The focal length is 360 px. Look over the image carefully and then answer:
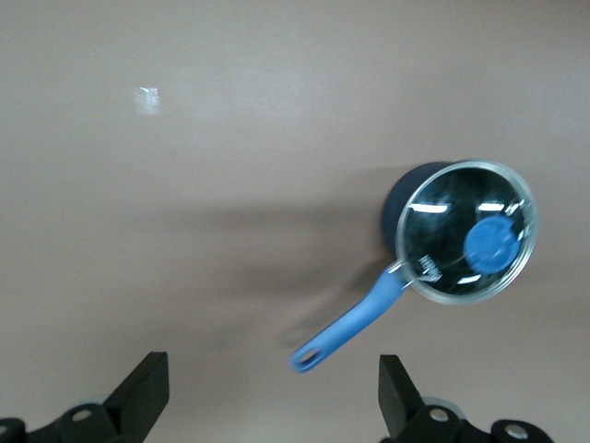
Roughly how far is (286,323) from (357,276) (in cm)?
12.1

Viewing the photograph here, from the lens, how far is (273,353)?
51.8 cm

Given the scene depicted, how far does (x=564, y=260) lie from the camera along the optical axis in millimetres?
531

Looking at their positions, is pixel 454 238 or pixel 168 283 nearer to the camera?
pixel 454 238

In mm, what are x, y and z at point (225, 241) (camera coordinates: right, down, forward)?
(-96, 21, 476)

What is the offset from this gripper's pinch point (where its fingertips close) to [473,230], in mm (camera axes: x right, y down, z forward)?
(197, -57, 214)

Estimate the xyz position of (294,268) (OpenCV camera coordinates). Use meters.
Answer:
(-0.005, 0.059, 0.493)

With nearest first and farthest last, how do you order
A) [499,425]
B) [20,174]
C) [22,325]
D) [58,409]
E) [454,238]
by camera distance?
[499,425] → [454,238] → [20,174] → [22,325] → [58,409]

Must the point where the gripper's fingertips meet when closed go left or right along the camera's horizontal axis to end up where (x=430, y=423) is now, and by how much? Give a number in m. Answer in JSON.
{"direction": "right", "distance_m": 0.048}

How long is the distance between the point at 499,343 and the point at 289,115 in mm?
466

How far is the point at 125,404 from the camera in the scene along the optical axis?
11.4 centimetres

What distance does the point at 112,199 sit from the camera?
0.450 metres

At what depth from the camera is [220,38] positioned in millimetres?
423

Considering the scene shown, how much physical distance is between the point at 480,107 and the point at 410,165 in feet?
0.390

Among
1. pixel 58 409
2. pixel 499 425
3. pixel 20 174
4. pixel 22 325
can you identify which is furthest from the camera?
pixel 58 409

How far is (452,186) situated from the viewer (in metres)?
0.401

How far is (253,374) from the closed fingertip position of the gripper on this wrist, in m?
0.395

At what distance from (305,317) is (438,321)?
0.658ft

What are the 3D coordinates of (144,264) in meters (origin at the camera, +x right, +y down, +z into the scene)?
(-0.204, 0.052, 0.472)

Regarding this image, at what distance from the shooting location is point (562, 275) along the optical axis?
535mm

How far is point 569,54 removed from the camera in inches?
18.33

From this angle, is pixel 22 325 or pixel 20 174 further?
pixel 22 325

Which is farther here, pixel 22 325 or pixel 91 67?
pixel 22 325

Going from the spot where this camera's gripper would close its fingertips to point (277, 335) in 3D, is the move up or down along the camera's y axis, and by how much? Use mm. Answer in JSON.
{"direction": "down", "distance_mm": 95}

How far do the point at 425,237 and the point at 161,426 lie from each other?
1.531 feet

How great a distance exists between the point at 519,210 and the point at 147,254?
1.540 ft

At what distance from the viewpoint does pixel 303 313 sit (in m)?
0.509
